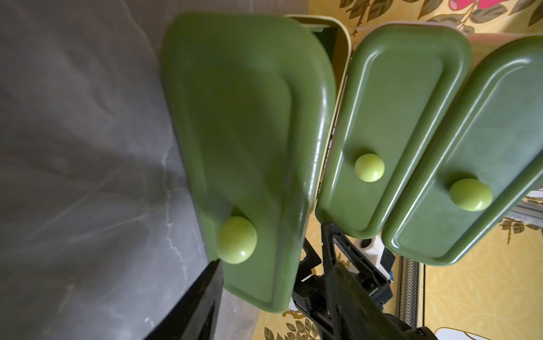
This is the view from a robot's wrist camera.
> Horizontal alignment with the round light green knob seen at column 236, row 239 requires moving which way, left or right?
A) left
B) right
A
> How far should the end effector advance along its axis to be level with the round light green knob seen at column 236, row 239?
0.9 centimeters.
